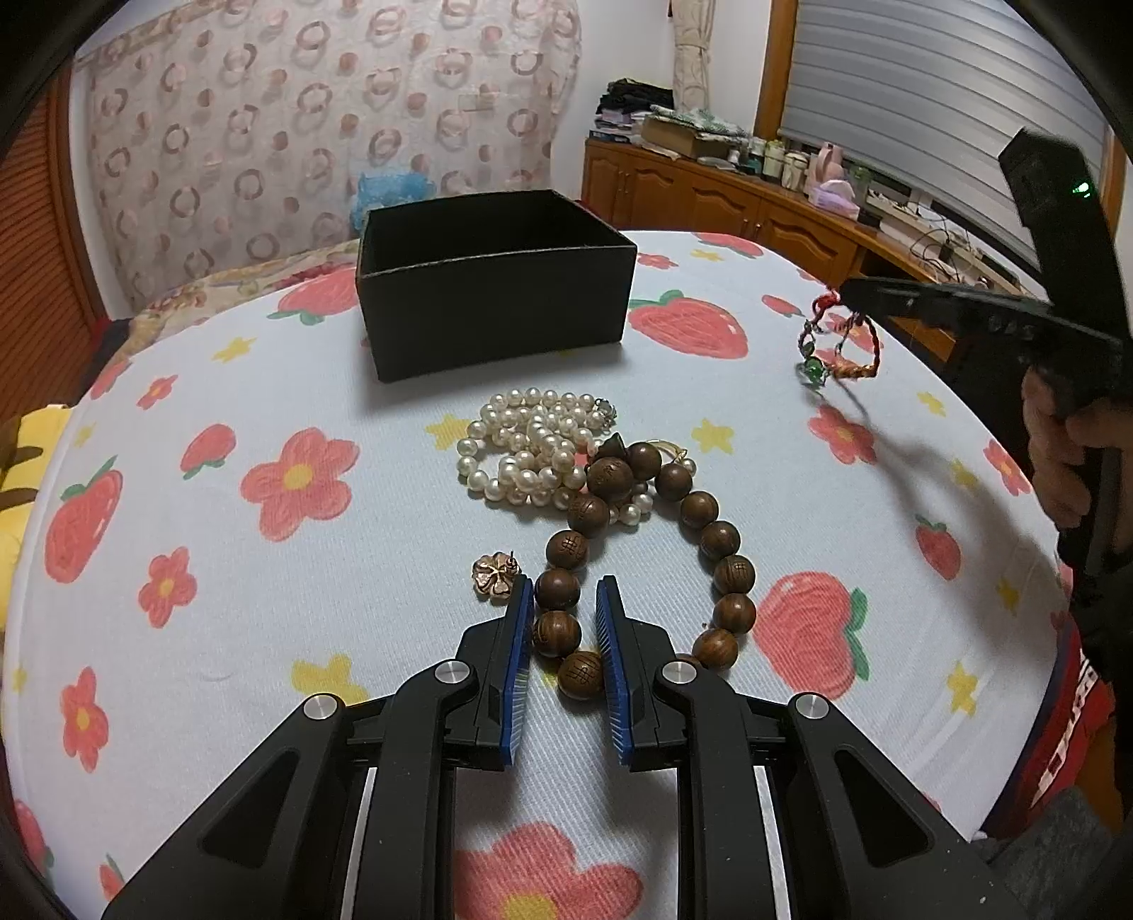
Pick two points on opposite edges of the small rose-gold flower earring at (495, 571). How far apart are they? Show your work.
Real size ≈ 1.5 cm
Opposite edges: (484, 598), (503, 553)
Size in pixels = sqrt((503 - 484)^2 + (598 - 553)^2) = 49 px
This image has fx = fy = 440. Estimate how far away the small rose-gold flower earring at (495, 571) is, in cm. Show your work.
Depth = focal length * real size / size in pixels = 440 * 1.5 / 49 = 13.5 cm
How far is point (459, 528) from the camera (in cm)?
14.5
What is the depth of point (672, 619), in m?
0.129
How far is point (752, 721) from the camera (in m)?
0.069
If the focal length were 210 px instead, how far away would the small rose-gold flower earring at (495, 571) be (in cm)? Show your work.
Depth = focal length * real size / size in pixels = 210 * 1.5 / 49 = 6.4 cm
